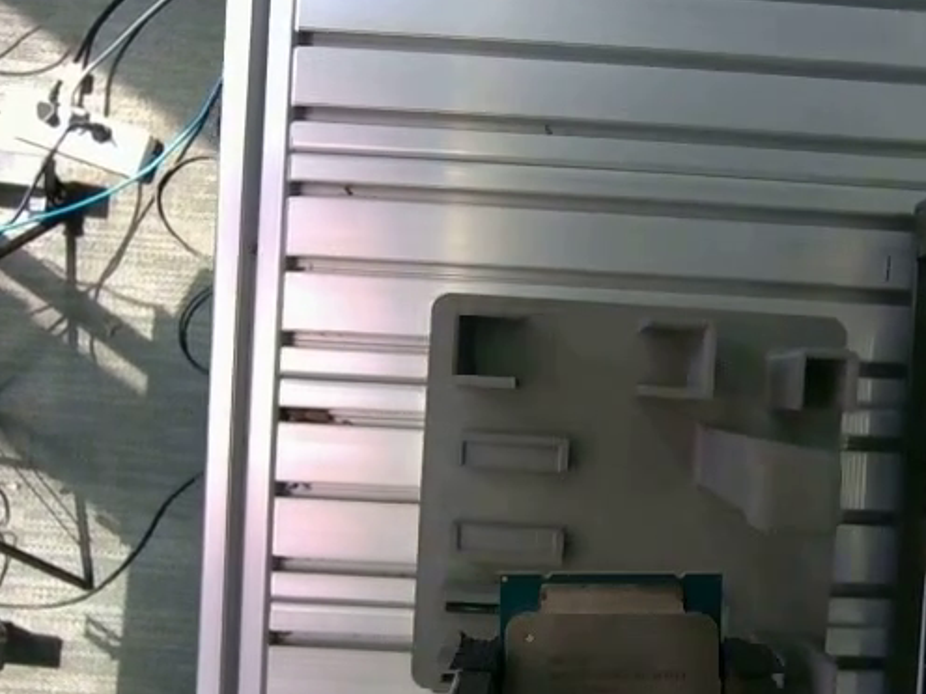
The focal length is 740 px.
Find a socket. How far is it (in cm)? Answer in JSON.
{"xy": [116, 146], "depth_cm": 120.2}
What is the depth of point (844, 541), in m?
0.396
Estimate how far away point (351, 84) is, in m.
0.388
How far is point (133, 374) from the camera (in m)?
1.219
